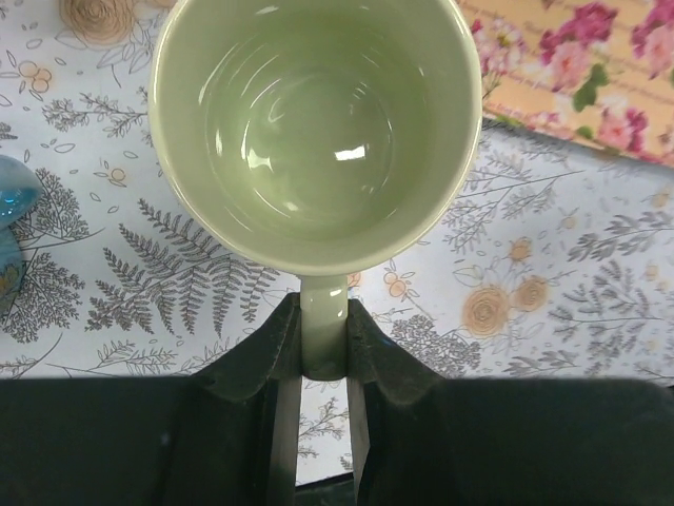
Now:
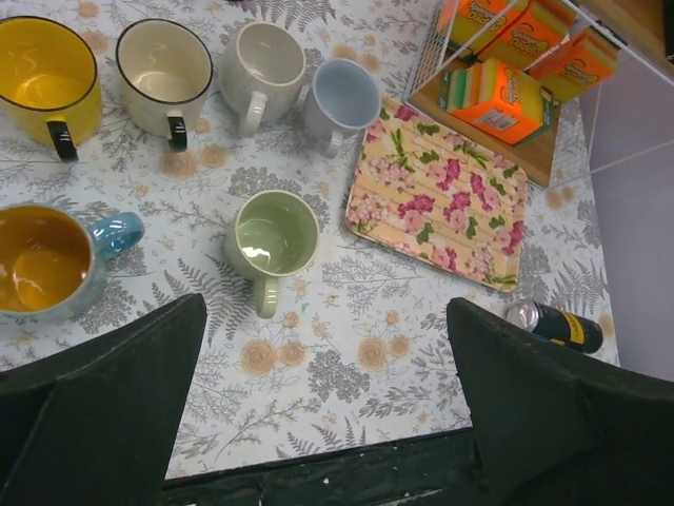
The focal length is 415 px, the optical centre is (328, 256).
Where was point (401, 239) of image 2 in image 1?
[544, 107]
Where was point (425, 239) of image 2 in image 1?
[591, 100]
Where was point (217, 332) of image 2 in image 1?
[228, 313]
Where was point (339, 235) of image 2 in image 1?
hidden
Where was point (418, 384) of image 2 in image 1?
[558, 347]
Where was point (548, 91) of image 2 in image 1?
out of view
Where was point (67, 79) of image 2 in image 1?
out of view
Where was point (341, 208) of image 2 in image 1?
hidden
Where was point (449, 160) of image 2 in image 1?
out of view
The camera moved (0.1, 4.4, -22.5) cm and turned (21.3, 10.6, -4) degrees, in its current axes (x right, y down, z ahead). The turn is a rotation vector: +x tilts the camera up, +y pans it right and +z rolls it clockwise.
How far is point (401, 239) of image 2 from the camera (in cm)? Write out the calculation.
Match in image 1: (544, 107)
Lens distortion: small
Corrected for the turn = (544, 107) rotated by (-21.3, -10.6, 4) degrees = (449, 283)
Disparity in x = 449 − 401 = 48 px
Pixels from centre = 449 − 328 = 121 px
Depth = (focal length × move right − pixels from centre × move ahead) / disparity = (415 × 0.1 − 121 × (-22.5)) / 48 = (41.5 − (-2722.5)) / 48 = 2764 / 48 = 57.6 cm
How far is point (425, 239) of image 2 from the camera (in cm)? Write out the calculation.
Match in image 1: (591, 100)
Lens distortion: small
Corrected for the turn = (591, 100) rotated by (-21.3, -10.6, 4) degrees = (486, 281)
Disparity in x = 486 − 425 = 61 px
Pixels from centre = 486 − 328 = 158 px
Depth = (focal length × move right − pixels from centre × move ahead) / disparity = (415 × 0.1 − 158 × (-22.5)) / 61 = (41.5 − (-3555)) / 61 = 3596.5 / 61 = 59.0 cm
